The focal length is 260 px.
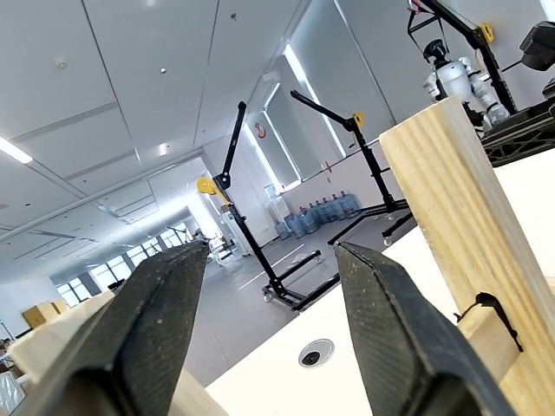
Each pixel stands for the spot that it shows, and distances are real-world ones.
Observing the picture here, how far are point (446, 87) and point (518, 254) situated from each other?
2105 mm

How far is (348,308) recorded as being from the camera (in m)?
0.09

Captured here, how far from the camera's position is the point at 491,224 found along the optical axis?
12.5cm

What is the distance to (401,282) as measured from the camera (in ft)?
0.22

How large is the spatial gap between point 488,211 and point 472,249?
0.02 m

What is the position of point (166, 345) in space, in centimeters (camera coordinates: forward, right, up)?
(6.7, -2.8, -3.0)

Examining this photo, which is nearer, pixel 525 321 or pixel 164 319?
pixel 164 319

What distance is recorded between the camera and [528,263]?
12.6 centimetres

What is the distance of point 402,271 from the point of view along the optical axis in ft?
0.23

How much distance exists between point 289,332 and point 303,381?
0.13m

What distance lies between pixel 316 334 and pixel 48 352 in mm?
390

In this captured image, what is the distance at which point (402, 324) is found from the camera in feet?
0.19

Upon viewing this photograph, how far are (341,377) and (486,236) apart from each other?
260mm

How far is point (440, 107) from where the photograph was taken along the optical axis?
12.8 cm

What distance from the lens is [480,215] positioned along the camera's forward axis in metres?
0.13

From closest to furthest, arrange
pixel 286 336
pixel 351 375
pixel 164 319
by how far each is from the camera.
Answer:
pixel 164 319 < pixel 351 375 < pixel 286 336

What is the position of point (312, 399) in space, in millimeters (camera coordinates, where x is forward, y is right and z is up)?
(306, 40, -201)

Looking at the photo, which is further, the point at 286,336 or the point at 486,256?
the point at 286,336

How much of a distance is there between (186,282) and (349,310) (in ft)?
0.17

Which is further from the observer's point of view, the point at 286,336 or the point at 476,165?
the point at 286,336

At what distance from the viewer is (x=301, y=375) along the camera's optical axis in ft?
1.16

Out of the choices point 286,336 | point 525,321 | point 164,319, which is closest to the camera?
point 164,319

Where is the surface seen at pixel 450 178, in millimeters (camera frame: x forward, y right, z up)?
(130, 85, 24)
